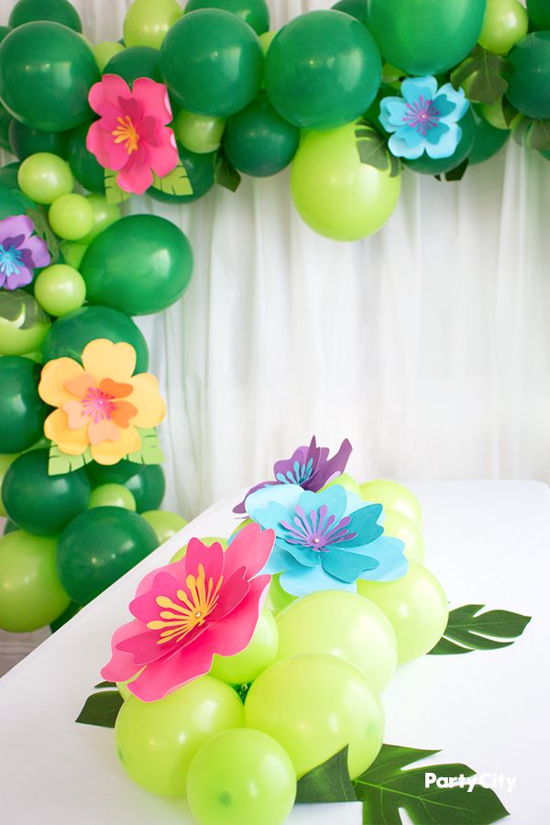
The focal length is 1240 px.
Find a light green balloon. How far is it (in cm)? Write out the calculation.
Pixel: (318, 711)
Edges: (252, 686), (380, 737)
Size in the image = √((380 - 252)² + (737 - 686)²) = 138 px
True size ≈ 13.1 cm
Depth = focal length · true size / size in the image = 1240 · 13.1 / 138 = 117.7 cm
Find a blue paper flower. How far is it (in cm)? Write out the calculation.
Pixel: (324, 539)
Edges: (245, 504), (406, 570)
Size in the image = √((406 - 245)² + (570 - 504)²) = 174 px
True size ≈ 20.5 cm
Depth = focal length · true size / size in the image = 1240 · 20.5 / 174 = 146.1 cm
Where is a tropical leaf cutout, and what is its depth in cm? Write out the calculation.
Pixel: (479, 630)
Edges: (430, 651), (530, 620)
Size in the image = √((530 - 430)² + (651 - 620)²) = 105 px
True size ≈ 12.6 cm
Depth = focal length · true size / size in the image = 1240 · 12.6 / 105 = 148.8 cm
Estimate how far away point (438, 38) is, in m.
1.987
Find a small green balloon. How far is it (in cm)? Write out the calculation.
Pixel: (173, 732)
Edges: (126, 770), (231, 687)
Size in the image = √((231 - 126)² + (770 - 687)²) = 134 px
True size ≈ 12.7 cm
Depth = focal length · true size / size in the image = 1240 · 12.7 / 134 = 117.5 cm
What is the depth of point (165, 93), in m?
2.109
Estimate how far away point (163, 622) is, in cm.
124.8
